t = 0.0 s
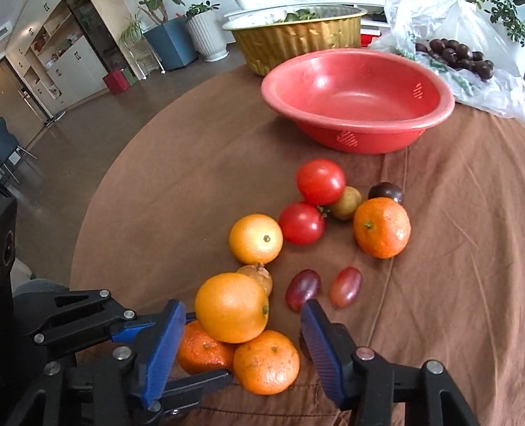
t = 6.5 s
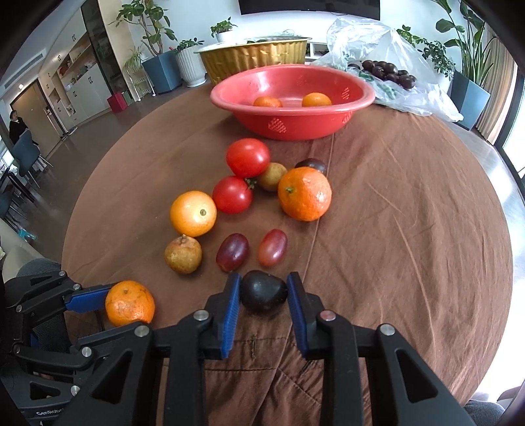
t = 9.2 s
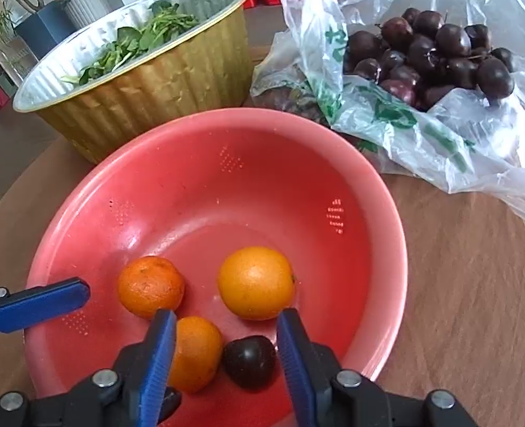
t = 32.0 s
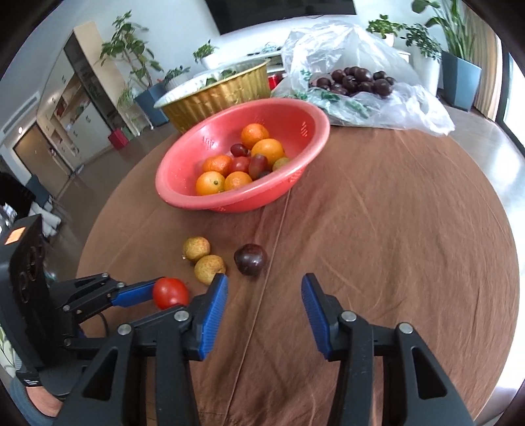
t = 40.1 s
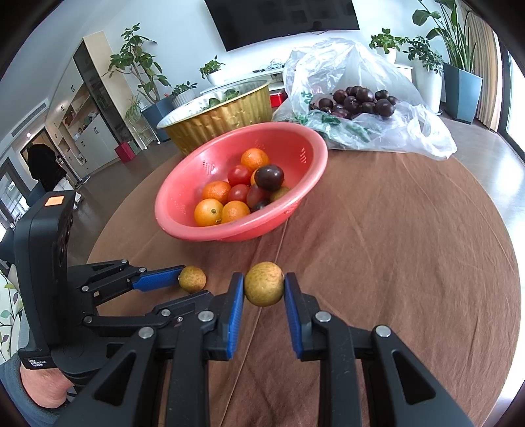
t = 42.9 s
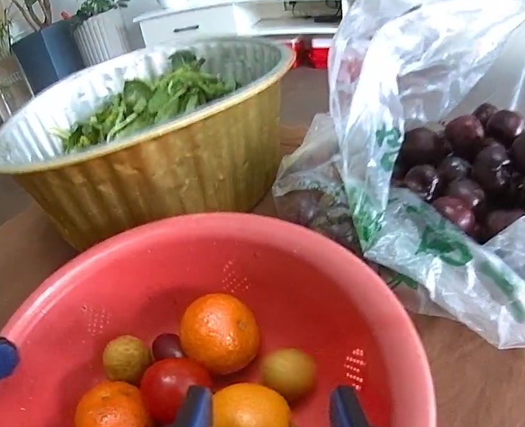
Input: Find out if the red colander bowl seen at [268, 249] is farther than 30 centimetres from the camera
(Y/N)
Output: N
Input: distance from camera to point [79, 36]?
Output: 185.4 centimetres
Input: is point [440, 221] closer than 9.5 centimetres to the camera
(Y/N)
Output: N
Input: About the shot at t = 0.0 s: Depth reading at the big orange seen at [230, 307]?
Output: 11.9 centimetres
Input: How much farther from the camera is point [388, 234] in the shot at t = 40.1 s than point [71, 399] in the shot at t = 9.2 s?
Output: 10.5 centimetres
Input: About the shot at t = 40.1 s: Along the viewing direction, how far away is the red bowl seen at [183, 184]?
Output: 24.5 centimetres
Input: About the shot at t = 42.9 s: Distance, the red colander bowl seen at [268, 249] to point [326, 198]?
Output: 6.6 centimetres
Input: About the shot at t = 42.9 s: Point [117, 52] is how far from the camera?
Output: 196.4 centimetres
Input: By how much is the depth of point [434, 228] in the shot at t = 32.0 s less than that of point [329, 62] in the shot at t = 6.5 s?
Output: 11.8 centimetres
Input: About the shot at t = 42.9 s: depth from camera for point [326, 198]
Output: 23.3 centimetres
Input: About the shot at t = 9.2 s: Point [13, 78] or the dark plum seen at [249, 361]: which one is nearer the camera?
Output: the dark plum seen at [249, 361]
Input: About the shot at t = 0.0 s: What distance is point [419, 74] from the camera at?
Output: 21.1 centimetres
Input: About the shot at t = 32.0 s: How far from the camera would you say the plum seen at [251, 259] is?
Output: 15.0 centimetres
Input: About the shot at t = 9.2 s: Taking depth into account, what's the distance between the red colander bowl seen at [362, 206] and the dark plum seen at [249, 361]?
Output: 8.5 centimetres
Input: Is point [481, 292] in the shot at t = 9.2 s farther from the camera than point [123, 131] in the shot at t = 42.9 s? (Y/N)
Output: N
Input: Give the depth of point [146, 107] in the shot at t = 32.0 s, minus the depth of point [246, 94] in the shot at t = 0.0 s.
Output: 148.6 centimetres
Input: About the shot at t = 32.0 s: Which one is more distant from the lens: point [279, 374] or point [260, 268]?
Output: point [260, 268]
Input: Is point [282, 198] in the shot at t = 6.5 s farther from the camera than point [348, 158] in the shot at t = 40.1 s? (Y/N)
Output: N
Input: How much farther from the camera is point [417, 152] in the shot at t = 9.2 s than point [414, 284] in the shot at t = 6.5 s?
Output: 5.6 centimetres
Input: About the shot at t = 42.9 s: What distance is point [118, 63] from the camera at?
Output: 37.6 centimetres
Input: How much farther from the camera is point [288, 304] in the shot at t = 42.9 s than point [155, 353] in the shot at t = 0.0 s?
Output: 11.0 centimetres
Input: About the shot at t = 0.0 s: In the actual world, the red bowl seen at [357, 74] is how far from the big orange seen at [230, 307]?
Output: 31.0 centimetres
